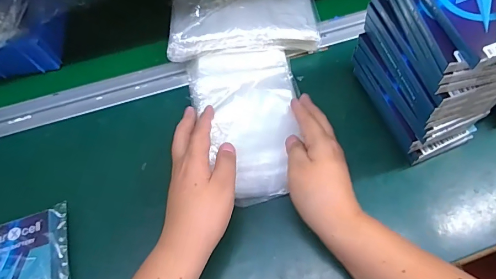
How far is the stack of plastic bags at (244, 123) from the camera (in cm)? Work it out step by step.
Endpoints: (243, 51), (243, 204)
Physical size: about 17.2 cm
Size in the image = 204 - 51 = 153 px
Focal length: about 350 px
Depth = focal length * physical size / size in the image = 350 * 17.2 / 153 = 39.3 cm
